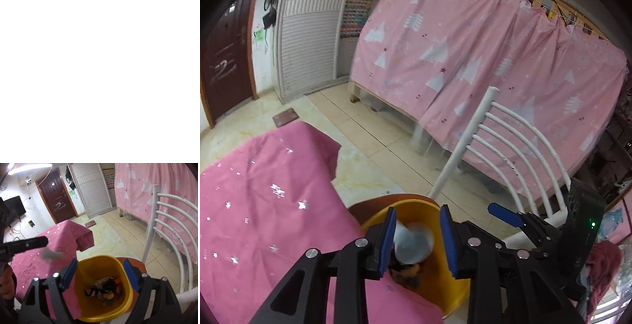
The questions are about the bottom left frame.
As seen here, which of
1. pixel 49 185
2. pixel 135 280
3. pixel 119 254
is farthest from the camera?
pixel 49 185

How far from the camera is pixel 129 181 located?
2.920 feet

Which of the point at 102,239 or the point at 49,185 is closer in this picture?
the point at 102,239

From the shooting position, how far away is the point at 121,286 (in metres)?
0.304

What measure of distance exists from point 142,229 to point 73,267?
1393 mm

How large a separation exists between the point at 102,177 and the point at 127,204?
1.104 metres

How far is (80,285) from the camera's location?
0.297 metres

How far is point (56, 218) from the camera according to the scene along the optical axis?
232.7cm

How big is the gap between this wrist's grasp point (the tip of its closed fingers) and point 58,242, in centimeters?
17.4

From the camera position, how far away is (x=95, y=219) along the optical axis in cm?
197.4

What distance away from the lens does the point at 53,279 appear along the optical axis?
6.2 centimetres

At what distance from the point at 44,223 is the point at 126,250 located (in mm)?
2617

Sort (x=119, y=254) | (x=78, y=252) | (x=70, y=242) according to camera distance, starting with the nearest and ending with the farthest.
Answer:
(x=70, y=242) < (x=119, y=254) < (x=78, y=252)

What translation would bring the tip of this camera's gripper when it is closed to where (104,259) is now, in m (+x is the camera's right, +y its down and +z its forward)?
(0.016, 0.030, 0.148)

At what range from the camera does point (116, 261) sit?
0.244m

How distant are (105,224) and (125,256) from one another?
3.089 feet

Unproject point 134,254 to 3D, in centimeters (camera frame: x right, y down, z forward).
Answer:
(45.1, 18.3, 93.2)

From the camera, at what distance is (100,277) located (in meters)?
0.353

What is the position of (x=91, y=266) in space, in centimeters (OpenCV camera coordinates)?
(-3.7, 10.5, 30.4)

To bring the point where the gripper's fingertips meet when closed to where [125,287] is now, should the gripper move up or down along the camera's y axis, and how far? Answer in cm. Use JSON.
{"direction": "down", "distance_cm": 14.7}

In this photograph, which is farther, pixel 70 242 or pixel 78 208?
pixel 78 208

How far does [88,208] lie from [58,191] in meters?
1.269

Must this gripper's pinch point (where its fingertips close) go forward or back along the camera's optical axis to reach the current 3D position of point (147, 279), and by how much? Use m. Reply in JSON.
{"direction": "back", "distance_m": 0.067}

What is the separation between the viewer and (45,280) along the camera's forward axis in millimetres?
62

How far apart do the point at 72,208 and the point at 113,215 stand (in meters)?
1.457

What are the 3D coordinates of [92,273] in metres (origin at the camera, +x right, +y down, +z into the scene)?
(-0.038, 0.152, 0.331)

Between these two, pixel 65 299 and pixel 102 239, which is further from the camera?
pixel 102 239
